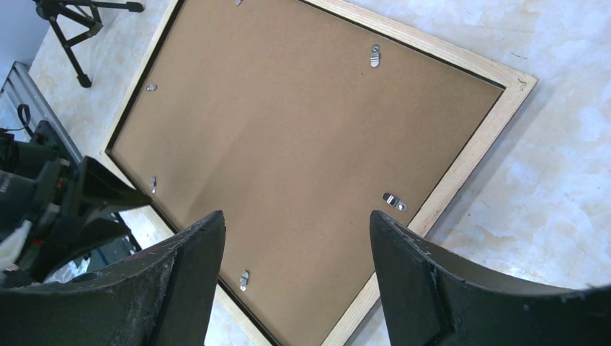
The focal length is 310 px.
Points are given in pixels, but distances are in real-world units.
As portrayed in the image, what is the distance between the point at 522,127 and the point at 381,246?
198 millimetres

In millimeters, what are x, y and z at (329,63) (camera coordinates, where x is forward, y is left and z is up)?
(328, -25, 117)

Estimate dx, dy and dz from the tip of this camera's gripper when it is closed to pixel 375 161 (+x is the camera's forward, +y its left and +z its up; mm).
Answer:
(148, -71, 34)

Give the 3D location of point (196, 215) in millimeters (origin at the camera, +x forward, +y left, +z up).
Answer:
(392, 138, -50)

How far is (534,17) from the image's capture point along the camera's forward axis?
9.85 inches

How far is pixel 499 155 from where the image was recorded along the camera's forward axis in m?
0.25

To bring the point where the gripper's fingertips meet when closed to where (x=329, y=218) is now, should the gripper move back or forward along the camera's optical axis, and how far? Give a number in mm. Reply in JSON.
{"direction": "forward", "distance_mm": 163}

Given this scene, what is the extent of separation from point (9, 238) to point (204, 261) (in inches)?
8.71

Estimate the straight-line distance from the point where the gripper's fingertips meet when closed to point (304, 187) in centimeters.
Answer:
17.9

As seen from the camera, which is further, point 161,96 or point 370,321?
point 161,96

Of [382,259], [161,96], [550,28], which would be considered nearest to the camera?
[382,259]

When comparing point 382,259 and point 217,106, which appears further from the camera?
point 217,106

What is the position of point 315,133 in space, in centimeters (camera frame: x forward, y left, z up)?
(32.9, -1.0, 4.4)

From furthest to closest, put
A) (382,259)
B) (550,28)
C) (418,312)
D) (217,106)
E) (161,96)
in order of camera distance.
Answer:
(161,96)
(217,106)
(550,28)
(382,259)
(418,312)

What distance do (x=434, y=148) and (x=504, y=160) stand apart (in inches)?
2.16

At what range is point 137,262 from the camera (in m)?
0.09

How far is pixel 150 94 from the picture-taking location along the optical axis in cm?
45.6

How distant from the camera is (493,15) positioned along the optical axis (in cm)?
26.4

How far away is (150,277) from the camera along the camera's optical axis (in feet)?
0.25

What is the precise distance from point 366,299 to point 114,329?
0.835 ft

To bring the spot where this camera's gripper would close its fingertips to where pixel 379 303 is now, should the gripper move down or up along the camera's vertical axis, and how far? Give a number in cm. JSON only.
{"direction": "down", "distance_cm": 9.7}

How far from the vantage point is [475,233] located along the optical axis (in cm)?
25.4

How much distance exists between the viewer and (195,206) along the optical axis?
395 millimetres

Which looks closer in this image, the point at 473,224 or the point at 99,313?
the point at 99,313

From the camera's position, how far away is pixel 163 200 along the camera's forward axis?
42.1cm

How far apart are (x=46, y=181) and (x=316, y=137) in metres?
0.24

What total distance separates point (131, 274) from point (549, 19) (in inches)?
12.89
